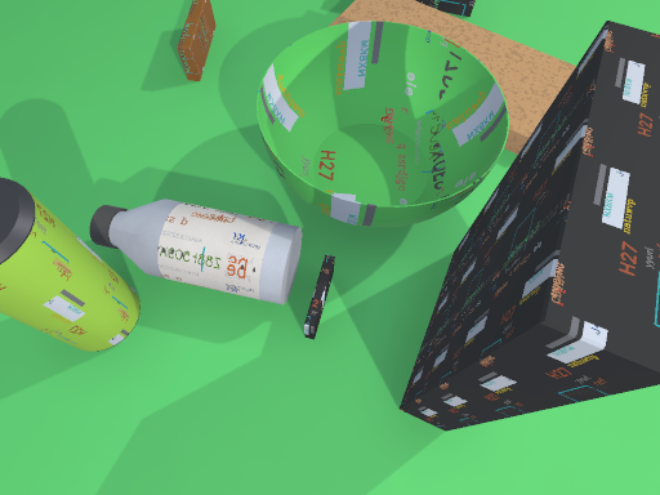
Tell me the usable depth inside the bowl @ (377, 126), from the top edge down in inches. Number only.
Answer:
2.9
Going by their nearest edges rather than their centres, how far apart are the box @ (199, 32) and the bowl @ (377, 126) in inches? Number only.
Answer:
4.4
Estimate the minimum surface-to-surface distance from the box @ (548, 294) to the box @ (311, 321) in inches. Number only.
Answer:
2.8
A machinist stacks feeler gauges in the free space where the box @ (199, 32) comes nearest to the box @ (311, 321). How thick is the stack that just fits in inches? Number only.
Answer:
9.4
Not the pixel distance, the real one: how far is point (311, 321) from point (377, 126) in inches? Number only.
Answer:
7.8
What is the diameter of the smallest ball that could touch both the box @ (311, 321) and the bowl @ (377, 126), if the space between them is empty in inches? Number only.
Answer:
1.0
